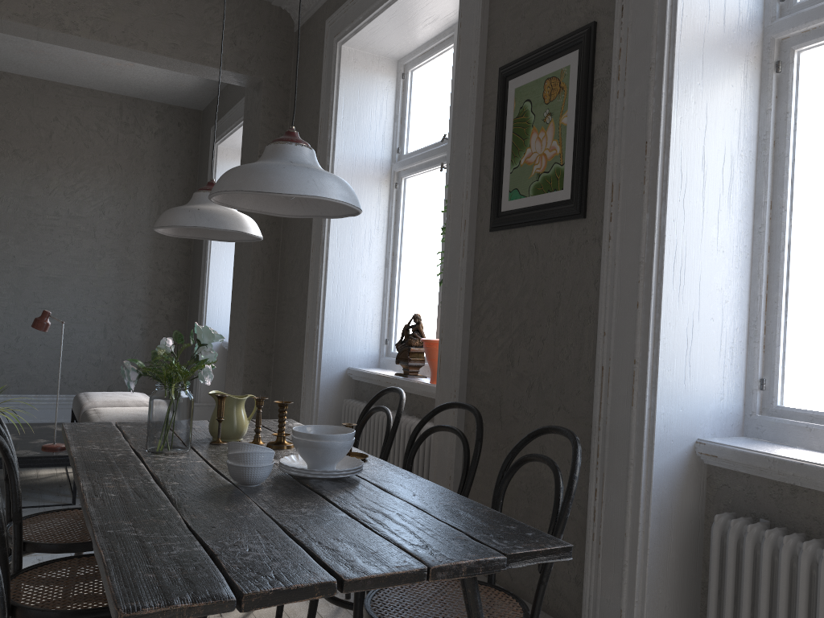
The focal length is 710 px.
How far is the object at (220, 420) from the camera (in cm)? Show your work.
Edge pixels: (218, 392), (218, 444)
True size ≈ 18.2 cm
Size in the image = 444 - 392 = 52 px
Distance = focal length * true size / size in the image = 710 * 18.2 / 52 = 248.5 cm
